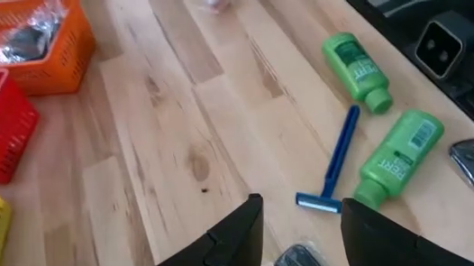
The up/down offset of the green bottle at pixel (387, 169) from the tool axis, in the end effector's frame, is 1.2 inches down.
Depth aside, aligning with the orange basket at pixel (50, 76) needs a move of 10.4 inches left and 1.5 inches up.
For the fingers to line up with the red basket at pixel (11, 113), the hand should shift 11.3 inches left.
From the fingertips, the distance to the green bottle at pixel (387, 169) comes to 6.2 inches.
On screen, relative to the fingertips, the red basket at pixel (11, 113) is higher.
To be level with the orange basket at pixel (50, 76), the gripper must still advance 9.4 inches.
